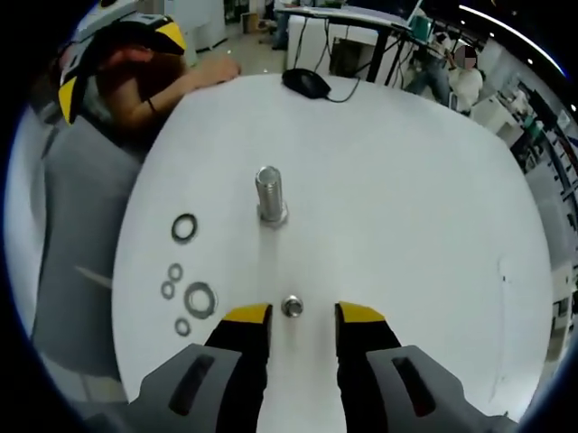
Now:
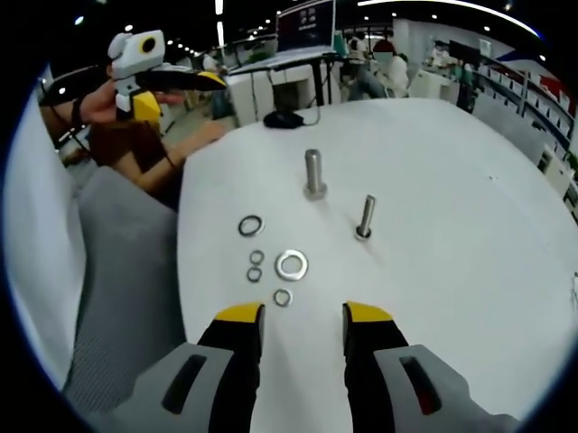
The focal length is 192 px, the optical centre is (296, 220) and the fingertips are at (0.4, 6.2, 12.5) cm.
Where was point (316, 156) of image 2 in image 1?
[273, 185]
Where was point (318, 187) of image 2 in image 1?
[270, 217]
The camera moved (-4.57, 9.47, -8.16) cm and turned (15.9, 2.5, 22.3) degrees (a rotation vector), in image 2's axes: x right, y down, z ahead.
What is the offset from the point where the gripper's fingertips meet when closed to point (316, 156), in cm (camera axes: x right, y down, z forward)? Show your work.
Same point in image 1: (273, 185)
Lens distortion: small
Corrected for the turn = (273, 185) rotated by (-15.9, -2.5, -22.3) degrees = (263, 250)
Disparity in y = 250 − 156 = 94 px
Pixels from centre = 250 − 220 = 30 px
Depth = (focal length × move down − pixels from centre × move ahead) / disparity = (192 × 9.47 − 30 × (-8.16)) / 94 = (1818.24 − (-244.8)) / 94 = 2063.04 / 94 = 21.9 cm
Right of the camera ≈ 2.4 cm
Down from the camera ≈ -7.6 cm
From the fingertips = (right, down, depth) − fingertips = (2.4, -7.6, 21.9) − (0.4, 6.2, 12.5) = (2.0, -13.8, 9.4) cm
Would closing now pinch that exact spot? no
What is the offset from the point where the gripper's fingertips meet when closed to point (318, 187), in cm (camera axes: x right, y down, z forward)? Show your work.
Same point in image 1: (270, 217)
Lens distortion: small
Corrected for the turn = (270, 217) rotated by (-15.9, -2.5, -22.3) degrees = (272, 283)
Disparity in y = 283 − 187 = 96 px
Pixels from centre = 283 − 220 = 63 px
Depth = (focal length × move down − pixels from centre × move ahead) / disparity = (192 × 9.47 − 63 × (-8.16)) / 96 = (1818.24 − (-514.08)) / 96 = 2332.32 / 96 = 24.3 cm
Right of the camera = (x − centre x) × depth / focal length = (318 − 296) × 24.3 / 192 = 2.8 cm
Down from the camera = (y − centre y) × depth / focal length = (187 − 220) × 24.3 / 192 = -4.2 cm
From the fingertips = (right, down, depth) − fingertips = (2.8, -4.2, 24.3) − (0.4, 6.2, 12.5) = (2.4, -10.4, 11.8) cm
Would closing now pinch that exact spot? no
